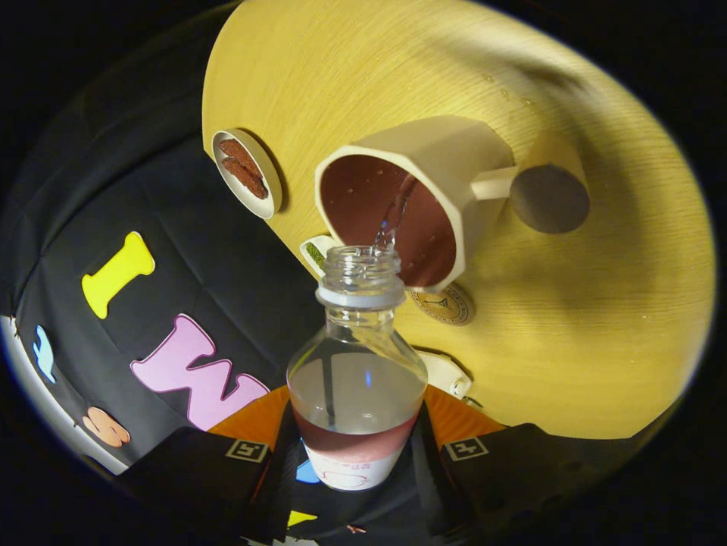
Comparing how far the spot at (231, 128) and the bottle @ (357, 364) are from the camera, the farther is the spot at (231, 128).
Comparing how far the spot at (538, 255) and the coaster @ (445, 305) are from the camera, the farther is the coaster @ (445, 305).
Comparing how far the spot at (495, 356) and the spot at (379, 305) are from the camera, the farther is the spot at (495, 356).
